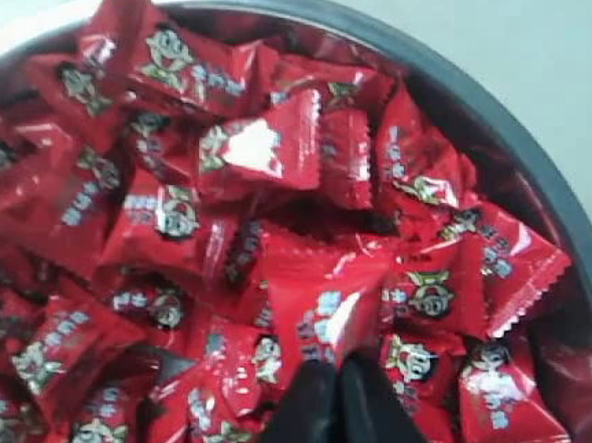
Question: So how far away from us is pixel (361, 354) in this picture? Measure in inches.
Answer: 4.6 inches.

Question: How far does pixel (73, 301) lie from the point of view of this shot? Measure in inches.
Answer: 7.9 inches.

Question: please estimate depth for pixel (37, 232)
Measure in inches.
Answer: It's 7.6 inches away.

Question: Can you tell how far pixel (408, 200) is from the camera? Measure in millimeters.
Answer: Looks like 186 millimeters.

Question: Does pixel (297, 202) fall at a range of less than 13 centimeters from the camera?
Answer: No

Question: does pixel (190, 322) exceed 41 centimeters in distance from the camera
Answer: No

